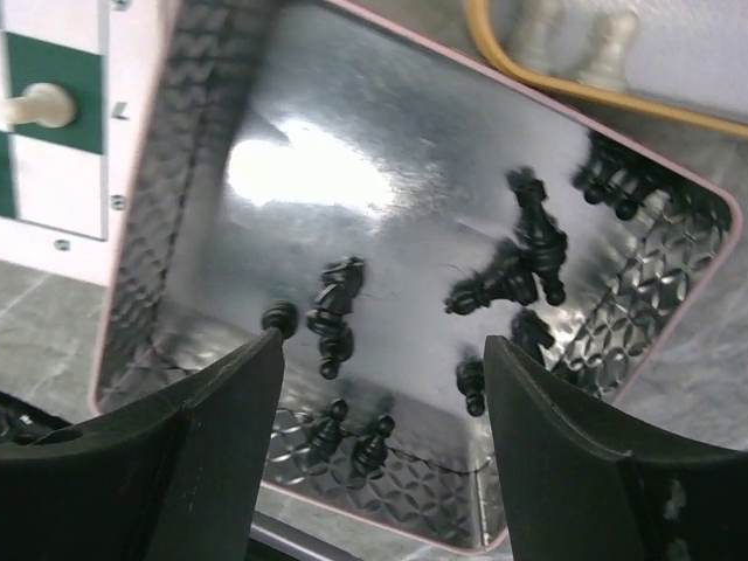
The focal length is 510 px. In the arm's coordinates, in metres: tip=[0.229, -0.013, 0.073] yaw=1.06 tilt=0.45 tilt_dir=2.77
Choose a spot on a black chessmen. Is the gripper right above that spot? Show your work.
Black chessmen: pixel (341, 279)
Spot straight below the gripper: (397, 259)
Error right in the image ≈ -0.022 m
Error up in the image ≈ -0.006 m
Image right, in the arm's axes = (cos(yaw), sin(yaw)) = (cos(1.06), sin(1.06)) = (0.489, 0.872)
Image up, in the arm's axes = (-sin(yaw), cos(yaw)) = (-0.872, 0.489)
Move = error right * image right + error up * image up = -0.022 * (0.489, 0.872) + (-0.006) * (-0.872, 0.489) = (-0.006, -0.022) m
Target = tip + move = (0.229, -0.013) + (-0.006, -0.022) = (0.223, -0.035) m
Distance to move = sqrt((-0.006)^2 + (-0.022)^2) = 0.023 m
Lined up (within 0.02 m)? 0.023 >= 0.02, so no
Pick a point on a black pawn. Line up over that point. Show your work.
Black pawn: pixel (472, 367)
Spot straight below the gripper: (397, 259)
Error right in the image ≈ 0.033 m
Error up in the image ≈ -0.050 m
Image right, in the arm's axes = (cos(yaw), sin(yaw)) = (cos(1.06), sin(1.06)) = (0.489, 0.872)
Image up, in the arm's axes = (-sin(yaw), cos(yaw)) = (-0.872, 0.489)
Move = error right * image right + error up * image up = 0.033 * (0.489, 0.872) + (-0.050) * (-0.872, 0.489) = (0.060, 0.004) m
Target = tip + move = (0.229, -0.013) + (0.060, 0.004) = (0.289, -0.009) m
Distance to move = sqrt(0.060^2 + 0.004^2) = 0.060 m
Lined up before moving (within 0.02 m)? 0.060 >= 0.02, so no
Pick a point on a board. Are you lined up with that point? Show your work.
Board: pixel (42, 221)
Spot straight below the gripper: (397, 259)
Error right in the image ≈ -0.150 m
Error up in the image ≈ 0.014 m
Image right, in the arm's axes = (cos(yaw), sin(yaw)) = (cos(1.06), sin(1.06)) = (0.489, 0.872)
Image up, in the arm's axes = (-sin(yaw), cos(yaw)) = (-0.872, 0.489)
Move = error right * image right + error up * image up = -0.150 * (0.489, 0.872) + 0.014 * (-0.872, 0.489) = (-0.086, -0.124) m
Target = tip + move = (0.229, -0.013) + (-0.086, -0.124) = (0.143, -0.137) m
Distance to move = sqrt((-0.086)^2 + (-0.124)^2) = 0.151 m
Lined up (within 0.02 m)? 0.151 >= 0.02, so no
